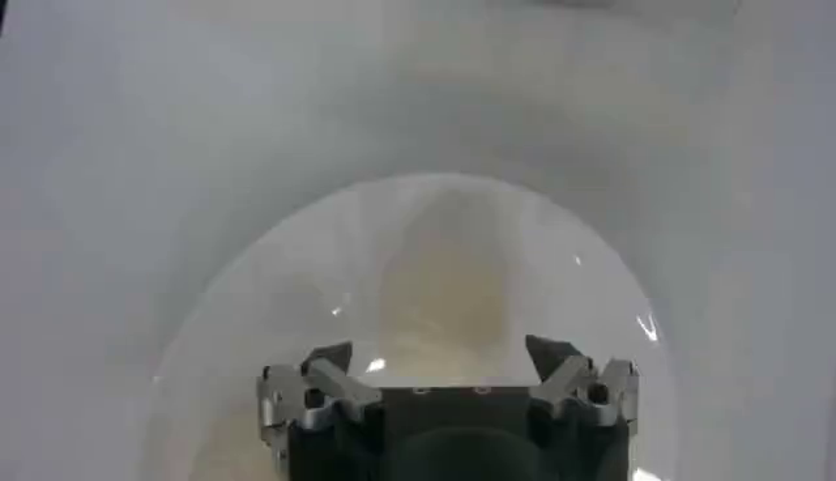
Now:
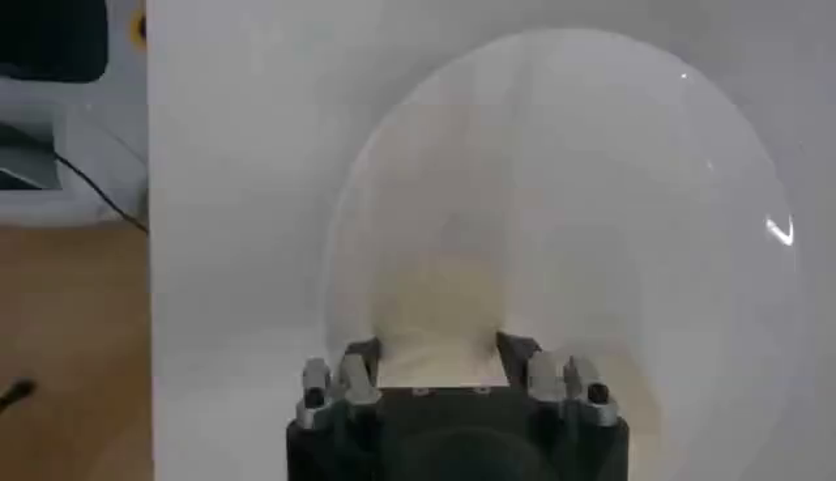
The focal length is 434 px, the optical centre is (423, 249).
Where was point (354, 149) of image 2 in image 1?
[222, 262]
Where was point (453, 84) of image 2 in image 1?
[338, 212]
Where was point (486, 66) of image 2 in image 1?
[376, 198]
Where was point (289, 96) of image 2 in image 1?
[155, 195]
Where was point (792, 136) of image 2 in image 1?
[693, 295]
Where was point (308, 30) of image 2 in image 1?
[191, 127]
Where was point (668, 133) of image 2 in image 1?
[566, 284]
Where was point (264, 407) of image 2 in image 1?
out of view
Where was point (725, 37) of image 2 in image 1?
[640, 189]
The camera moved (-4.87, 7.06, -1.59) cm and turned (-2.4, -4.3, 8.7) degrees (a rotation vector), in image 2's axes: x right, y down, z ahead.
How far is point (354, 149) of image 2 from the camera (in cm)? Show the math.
Same point in image 1: (222, 262)
Lens distortion: small
Without the rotation = (222, 262) rotated by (2.4, 4.3, -8.7) degrees = (263, 271)
Parallax in y = 271 - 149 = 122 px
Pixels from centre = 271 - 249 = 22 px
Depth = (focal length * move down - pixels from centre * move ahead) / parallax = (434 * 7.06 - 22 * (-1.59)) / 122 = (3064.04 - (-34.98)) / 122 = 3099.02 / 122 = 25.4 cm
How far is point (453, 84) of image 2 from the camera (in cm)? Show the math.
Same point in image 1: (338, 212)
Lens distortion: small
Without the rotation = (338, 212) rotated by (2.4, 4.3, -8.7) degrees = (365, 205)
Parallax in y = 205 - 84 = 121 px
Pixels from centre = 205 - 249 = -44 px
Depth = (focal length * move down - pixels from centre * move ahead) / parallax = (434 * 7.06 - (-44) * (-1.59)) / 121 = (3064.04 - 69.96) / 121 = 2994.08 / 121 = 24.7 cm
